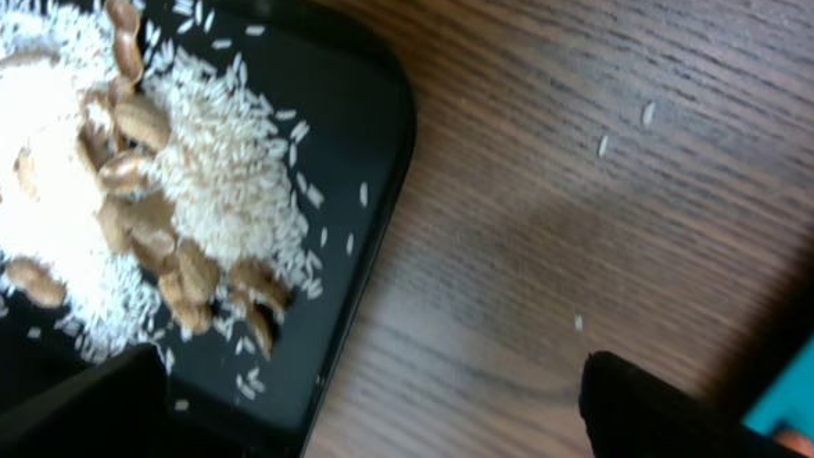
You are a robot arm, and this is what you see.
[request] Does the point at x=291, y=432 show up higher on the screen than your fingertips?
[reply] No.
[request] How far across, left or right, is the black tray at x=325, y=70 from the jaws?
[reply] Left by 1.5 centimeters.
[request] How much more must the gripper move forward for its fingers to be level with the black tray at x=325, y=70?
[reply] Approx. 7.4 centimeters.
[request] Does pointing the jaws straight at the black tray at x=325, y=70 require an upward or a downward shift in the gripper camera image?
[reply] Up.
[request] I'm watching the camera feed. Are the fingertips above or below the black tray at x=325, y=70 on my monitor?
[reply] Below.
